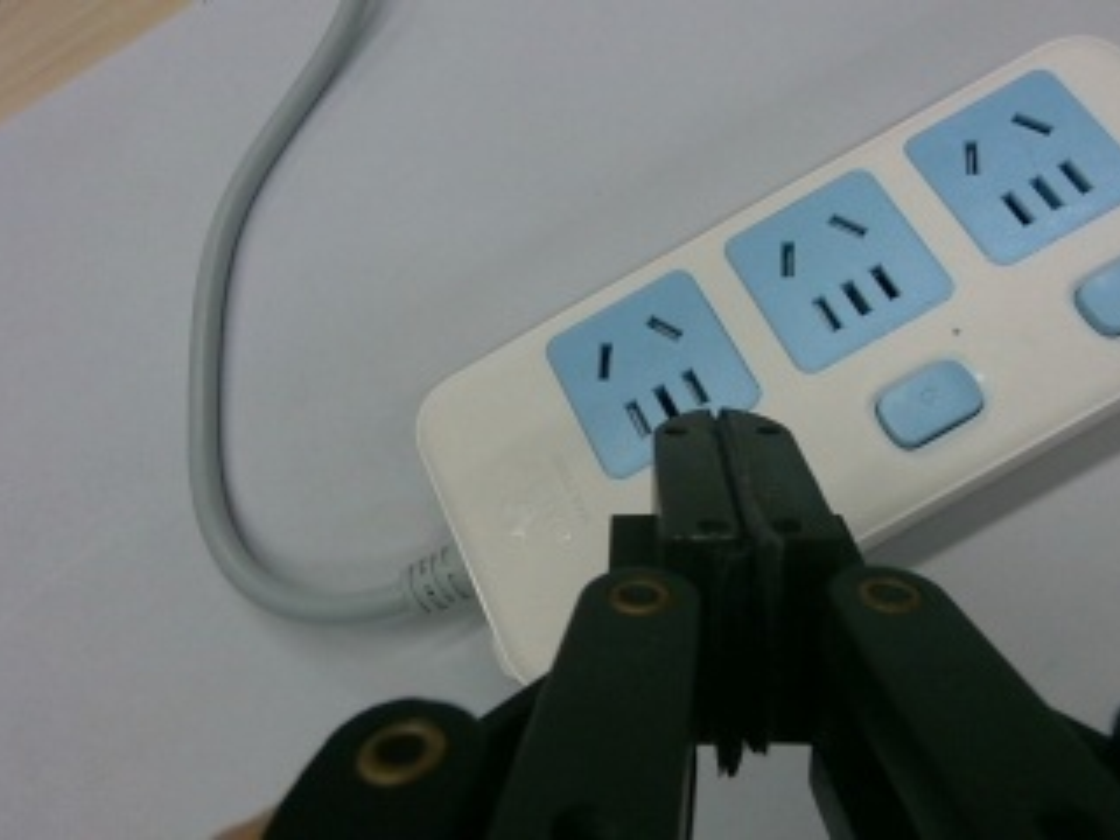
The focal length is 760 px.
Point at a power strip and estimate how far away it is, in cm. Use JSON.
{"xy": [894, 316], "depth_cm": 14.7}
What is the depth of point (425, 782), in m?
0.053
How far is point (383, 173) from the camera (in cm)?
22.1
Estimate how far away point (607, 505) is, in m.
0.147
